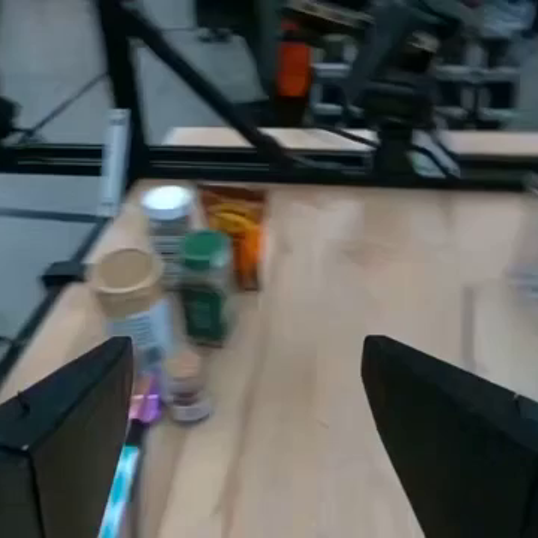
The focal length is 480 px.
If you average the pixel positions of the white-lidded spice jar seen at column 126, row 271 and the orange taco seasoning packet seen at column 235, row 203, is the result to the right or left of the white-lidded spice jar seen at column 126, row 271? right
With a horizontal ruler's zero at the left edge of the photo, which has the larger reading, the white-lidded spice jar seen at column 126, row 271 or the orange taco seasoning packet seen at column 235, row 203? the orange taco seasoning packet
